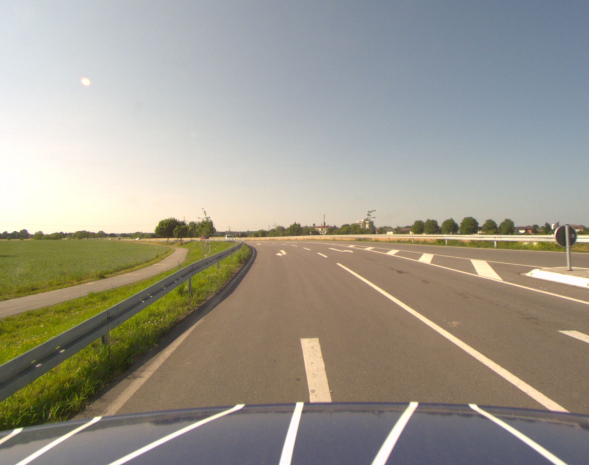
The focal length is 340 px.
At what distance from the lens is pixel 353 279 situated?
10499 mm

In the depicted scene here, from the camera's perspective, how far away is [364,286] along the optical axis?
9.38 metres

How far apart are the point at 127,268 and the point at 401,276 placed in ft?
92.5

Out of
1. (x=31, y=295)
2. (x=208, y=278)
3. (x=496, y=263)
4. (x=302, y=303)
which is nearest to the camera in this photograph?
(x=302, y=303)

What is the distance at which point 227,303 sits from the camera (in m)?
8.01

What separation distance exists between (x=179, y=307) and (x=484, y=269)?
33.1 feet

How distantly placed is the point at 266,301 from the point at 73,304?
886 centimetres

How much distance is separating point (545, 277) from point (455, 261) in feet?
17.3

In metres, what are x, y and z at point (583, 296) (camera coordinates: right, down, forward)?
(6.35, 1.39, 7.23)

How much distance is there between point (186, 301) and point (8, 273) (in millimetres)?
24963

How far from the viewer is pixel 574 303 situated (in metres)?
6.70

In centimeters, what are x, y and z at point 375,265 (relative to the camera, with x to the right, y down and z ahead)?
(340, 135, 1390)

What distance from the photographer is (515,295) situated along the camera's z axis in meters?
7.44

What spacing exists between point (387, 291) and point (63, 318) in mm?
9981

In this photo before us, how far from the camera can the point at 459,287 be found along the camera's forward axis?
28.5 ft

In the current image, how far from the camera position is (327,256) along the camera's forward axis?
1852cm

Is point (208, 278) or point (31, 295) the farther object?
point (31, 295)

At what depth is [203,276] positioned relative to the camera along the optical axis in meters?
11.4

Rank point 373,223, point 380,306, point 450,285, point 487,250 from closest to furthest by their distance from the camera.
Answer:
point 380,306, point 450,285, point 487,250, point 373,223

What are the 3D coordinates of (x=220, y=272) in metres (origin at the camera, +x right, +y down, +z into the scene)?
(-2.67, 1.46, 12.41)

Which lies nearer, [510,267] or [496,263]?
[510,267]

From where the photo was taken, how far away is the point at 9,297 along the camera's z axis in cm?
1520

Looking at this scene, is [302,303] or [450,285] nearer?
[302,303]
